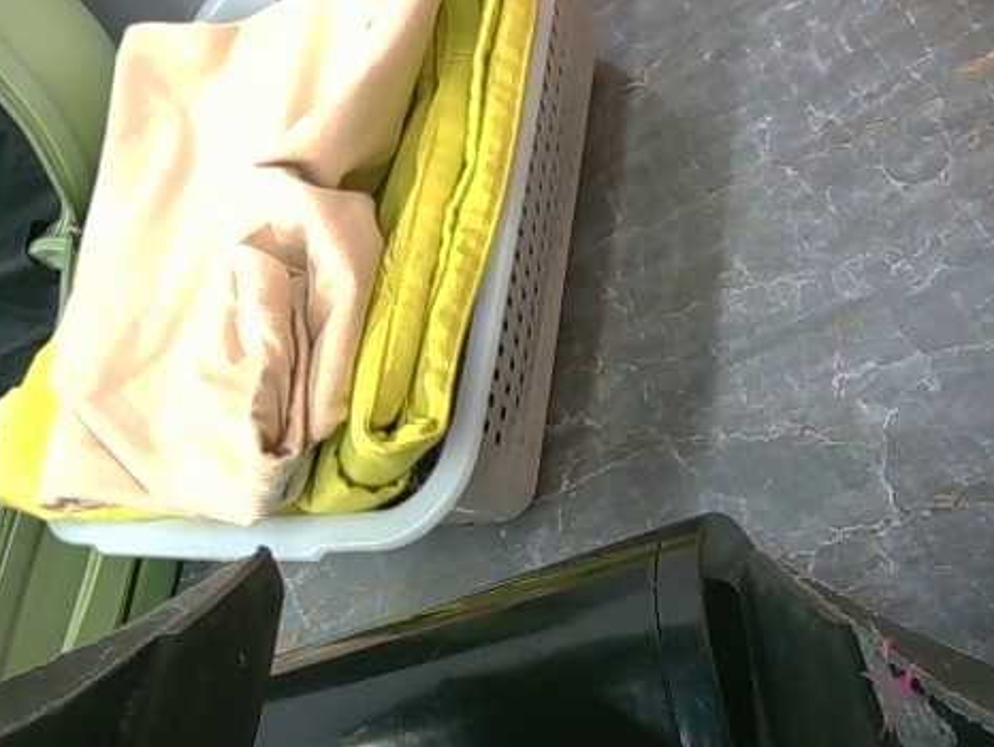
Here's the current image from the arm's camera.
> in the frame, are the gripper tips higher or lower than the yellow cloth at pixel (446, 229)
lower
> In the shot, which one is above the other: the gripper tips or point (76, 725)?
the gripper tips
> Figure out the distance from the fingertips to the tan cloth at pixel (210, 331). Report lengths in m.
about 0.224 m
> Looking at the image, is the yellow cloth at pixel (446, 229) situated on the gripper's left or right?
left
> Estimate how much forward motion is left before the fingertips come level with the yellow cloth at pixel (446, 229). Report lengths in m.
about 0.169 m
